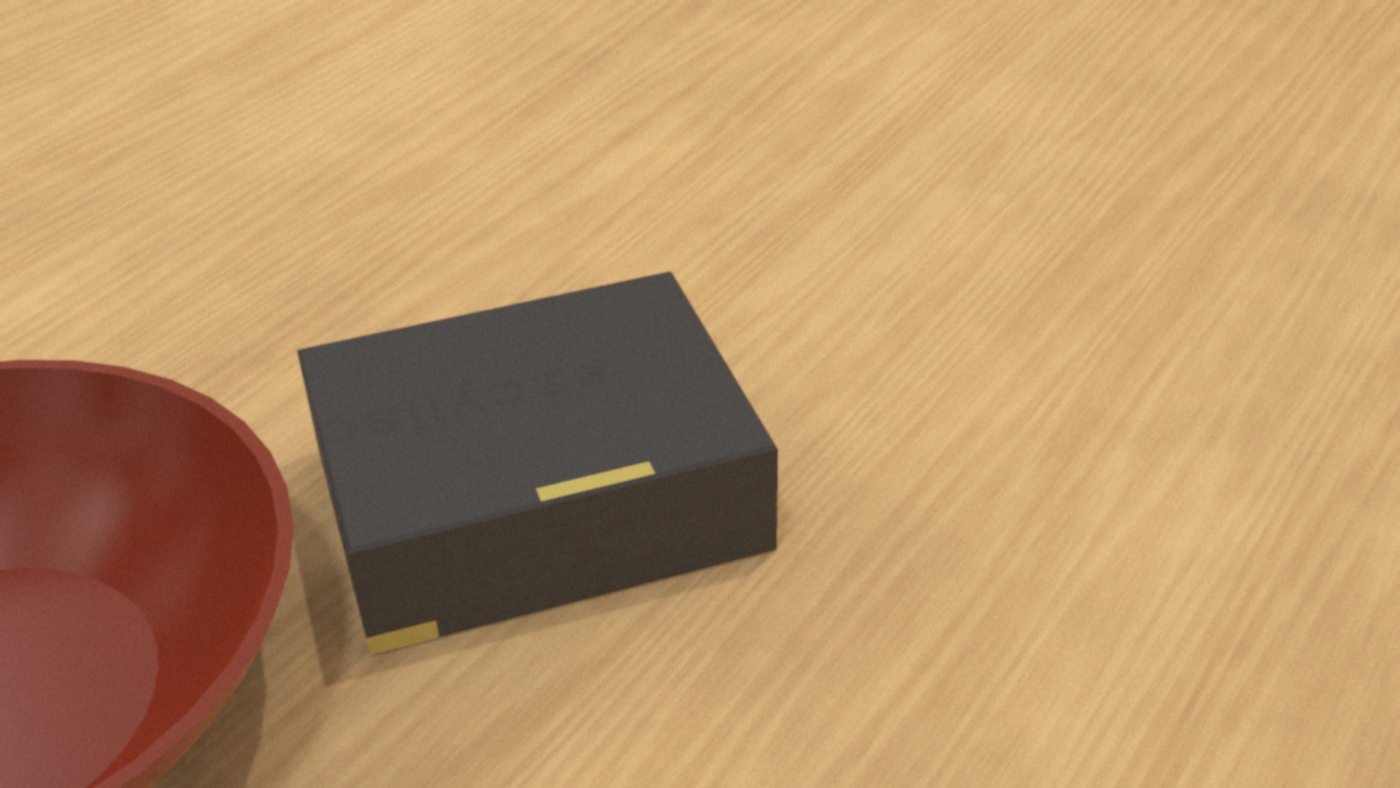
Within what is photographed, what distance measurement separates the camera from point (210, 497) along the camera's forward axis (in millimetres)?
336

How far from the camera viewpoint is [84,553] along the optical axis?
1.134ft

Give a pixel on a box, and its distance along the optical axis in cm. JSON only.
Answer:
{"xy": [536, 457], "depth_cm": 33.1}

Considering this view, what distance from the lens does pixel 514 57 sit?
0.538 metres

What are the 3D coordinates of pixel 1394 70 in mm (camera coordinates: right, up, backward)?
(223, 104, -519)

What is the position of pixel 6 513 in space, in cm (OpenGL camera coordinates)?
(-15.0, -2.6, -34.9)

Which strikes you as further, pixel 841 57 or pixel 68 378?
pixel 841 57

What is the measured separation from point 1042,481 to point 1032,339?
2.14 inches

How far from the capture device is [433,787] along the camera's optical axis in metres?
0.303

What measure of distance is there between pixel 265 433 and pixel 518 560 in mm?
93

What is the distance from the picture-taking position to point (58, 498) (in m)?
0.350

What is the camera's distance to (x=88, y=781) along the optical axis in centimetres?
30.1

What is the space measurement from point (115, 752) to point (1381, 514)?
0.269 m

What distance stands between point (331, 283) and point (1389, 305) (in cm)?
27.8

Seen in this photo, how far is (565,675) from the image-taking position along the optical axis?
32.4cm

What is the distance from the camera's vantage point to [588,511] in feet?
1.067

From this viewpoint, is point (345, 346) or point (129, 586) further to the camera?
point (345, 346)

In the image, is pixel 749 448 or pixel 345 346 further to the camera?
pixel 345 346
